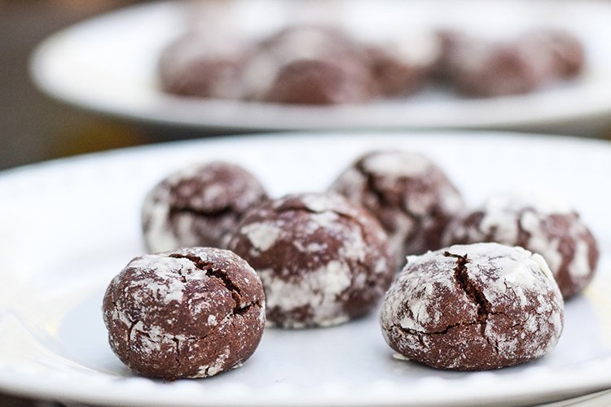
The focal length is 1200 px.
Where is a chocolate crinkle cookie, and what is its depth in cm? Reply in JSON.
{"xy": [474, 308], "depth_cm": 26.3}
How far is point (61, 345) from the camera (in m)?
0.282
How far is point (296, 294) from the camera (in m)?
0.292
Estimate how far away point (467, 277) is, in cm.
26.8
